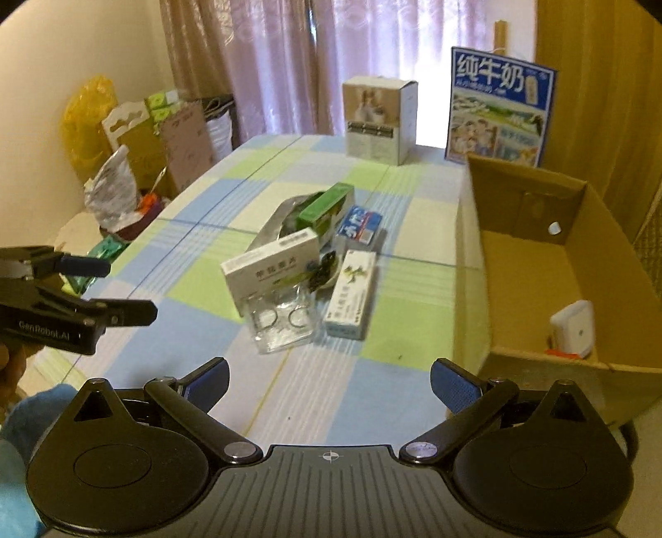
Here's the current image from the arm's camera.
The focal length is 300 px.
Q: Are the camera and the spot at pixel [358, 46] more than 280 centimeters apart? Return a boolean.
A: False
Q: Which has more distance from the camera: the spot at pixel [227, 435] or the spot at pixel [181, 277]?
A: The spot at pixel [181, 277].
Q: Depth of the spot at pixel [269, 327] from the viewer in centimetres? Roughly is fine.
A: 36 centimeters.
Q: the depth at the spot at pixel [242, 338] in centimetres? Roughly is fine.
A: 36 centimeters.
Q: From the camera's point of view, is the spot at pixel [488, 167] more than 20 centimeters away? Return a boolean.
A: True
Q: What depth would a depth sensor at the camera report for the spot at pixel [291, 225] in centimetres? Roughly is fine.
A: 43 centimeters.
Q: Report the point-to-point distance between the spot at pixel [269, 327] and the spot at pixel [242, 338]. I need it in centimetres. Roughly is fine.
A: 4 centimeters.
